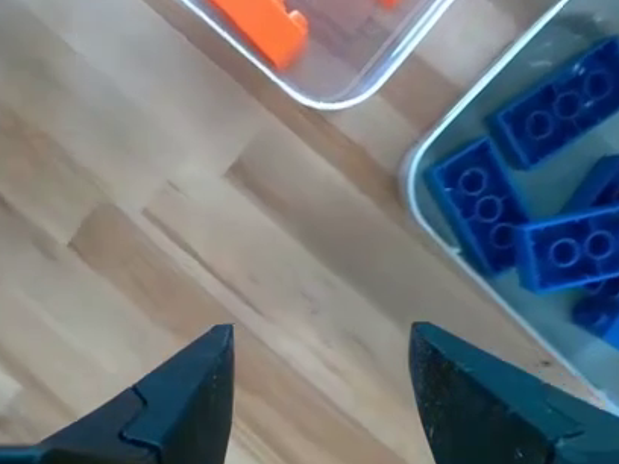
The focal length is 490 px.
Operator: Is the gripper's horizontal pixel coordinate smaller or larger than the small blue studded plastic brick at 593,244's, when x is measured from the left edge of the camera image?
a: larger
b: smaller
Robot: b
Operator: To bring the blue block at 597,85 to the middle of the view, should the image content be dragged left or right?
a: right
b: left
Robot: b
Operator: With x counting up from the image's left edge, would assigning the orange block at 273,28's x to the small blue studded plastic brick at 593,244 by mistake give an x that is too small or too large?
a: too large
b: too small
Robot: b
Operator: If the blue block at 597,85 were shoved straight toward the orange block at 273,28, which way would it slide in the camera's view, left or right?
a: right
b: left
Robot: b
Operator: Sweeping a ruler's edge bottom-to-top across the picture, which object does it meet first, the small blue studded plastic brick at 593,244 or the orange block at 273,28?
a: the small blue studded plastic brick
b: the orange block
Robot: a
